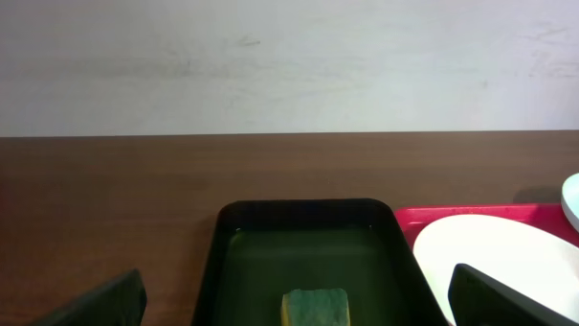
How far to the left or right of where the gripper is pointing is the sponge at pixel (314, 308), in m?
Right 0.012 meters.
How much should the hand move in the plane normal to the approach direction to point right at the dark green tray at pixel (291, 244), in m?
Left 0.009 meters, down 0.149 meters.
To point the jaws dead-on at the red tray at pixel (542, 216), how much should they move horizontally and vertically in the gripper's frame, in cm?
Right 30.6 centimeters, down 14.6 centimeters.
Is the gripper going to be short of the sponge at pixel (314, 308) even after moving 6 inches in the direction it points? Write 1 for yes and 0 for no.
0
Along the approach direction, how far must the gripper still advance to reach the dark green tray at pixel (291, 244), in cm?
20.1 centimeters.
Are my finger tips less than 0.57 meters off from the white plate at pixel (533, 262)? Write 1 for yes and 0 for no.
1
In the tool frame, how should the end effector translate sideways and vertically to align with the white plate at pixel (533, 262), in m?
Right 0.246 meters, down 0.153 meters.
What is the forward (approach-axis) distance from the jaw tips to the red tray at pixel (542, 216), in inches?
10.0 inches.
